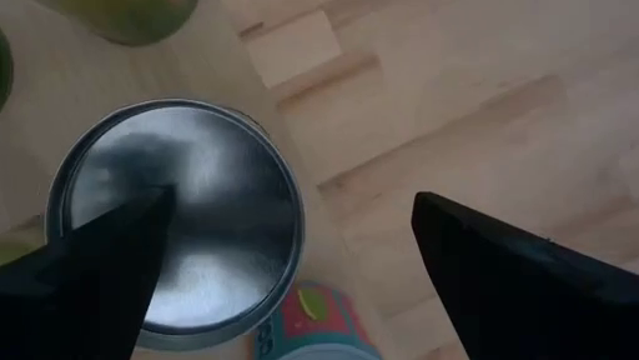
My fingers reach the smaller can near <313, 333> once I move 0.4 inches right, 2.9 inches down and 1.2 inches forward.
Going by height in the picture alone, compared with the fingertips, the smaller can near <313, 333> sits lower.
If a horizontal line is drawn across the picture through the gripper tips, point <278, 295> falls below it.
